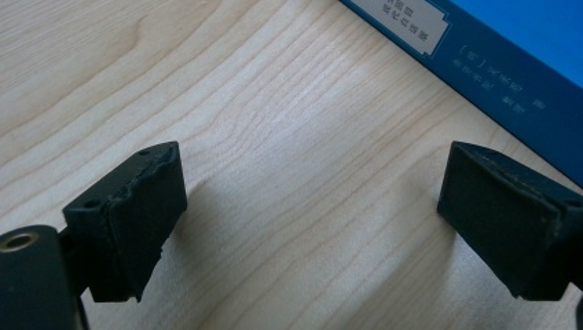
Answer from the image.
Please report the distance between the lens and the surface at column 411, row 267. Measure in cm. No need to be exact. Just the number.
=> 9
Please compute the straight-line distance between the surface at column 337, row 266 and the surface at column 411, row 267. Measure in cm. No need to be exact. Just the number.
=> 2
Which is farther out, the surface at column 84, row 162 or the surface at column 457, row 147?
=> surface at column 84, row 162
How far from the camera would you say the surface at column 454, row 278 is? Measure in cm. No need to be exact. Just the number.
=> 9
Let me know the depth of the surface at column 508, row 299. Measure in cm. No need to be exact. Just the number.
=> 9
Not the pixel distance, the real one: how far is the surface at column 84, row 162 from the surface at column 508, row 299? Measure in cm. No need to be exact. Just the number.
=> 14
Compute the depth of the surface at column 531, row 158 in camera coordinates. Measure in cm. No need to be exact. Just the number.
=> 10
